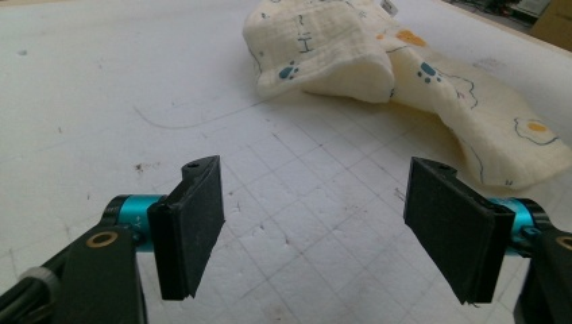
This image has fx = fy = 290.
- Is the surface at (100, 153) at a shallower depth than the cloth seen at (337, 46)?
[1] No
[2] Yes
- [2]
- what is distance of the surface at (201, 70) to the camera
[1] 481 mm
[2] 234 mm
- [2]
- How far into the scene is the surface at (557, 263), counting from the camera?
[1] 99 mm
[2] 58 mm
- [2]
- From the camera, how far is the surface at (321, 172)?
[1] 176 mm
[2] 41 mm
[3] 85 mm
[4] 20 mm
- [1]
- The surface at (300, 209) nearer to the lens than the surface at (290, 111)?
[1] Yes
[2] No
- [1]
